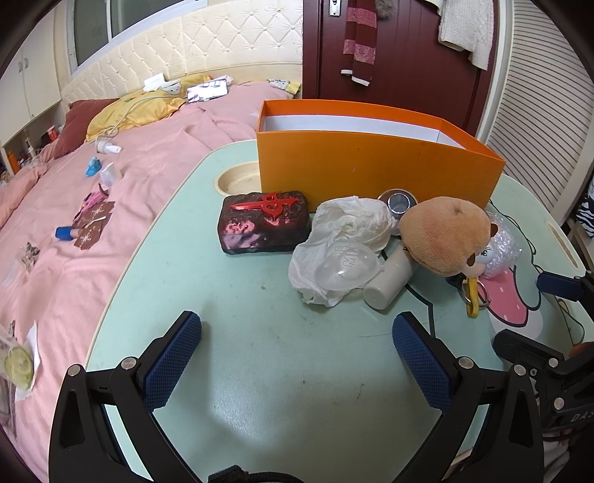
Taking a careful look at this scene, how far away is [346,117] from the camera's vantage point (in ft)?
0.773

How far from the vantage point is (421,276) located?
0.443 feet

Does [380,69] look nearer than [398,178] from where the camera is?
No

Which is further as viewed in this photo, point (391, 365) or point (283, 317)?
point (283, 317)

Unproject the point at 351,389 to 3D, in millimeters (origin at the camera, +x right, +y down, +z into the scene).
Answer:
(27, 67, 92)

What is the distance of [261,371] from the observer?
100 mm

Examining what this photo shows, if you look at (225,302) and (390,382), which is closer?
(390,382)

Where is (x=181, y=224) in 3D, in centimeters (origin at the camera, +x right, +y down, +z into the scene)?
(-9.6, -2.1, 17.7)

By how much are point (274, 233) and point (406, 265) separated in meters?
0.082

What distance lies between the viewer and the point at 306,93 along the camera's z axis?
2.558 feet

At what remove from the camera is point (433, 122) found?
233mm

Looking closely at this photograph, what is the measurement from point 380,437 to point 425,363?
0.043 m

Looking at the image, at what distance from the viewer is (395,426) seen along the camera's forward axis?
0.076 metres

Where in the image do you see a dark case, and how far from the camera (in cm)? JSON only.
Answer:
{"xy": [265, 227], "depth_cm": 13.6}

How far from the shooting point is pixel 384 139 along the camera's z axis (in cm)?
13.5

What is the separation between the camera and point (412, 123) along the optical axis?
0.237m

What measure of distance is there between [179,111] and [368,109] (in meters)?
0.693

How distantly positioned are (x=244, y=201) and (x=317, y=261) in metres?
0.063
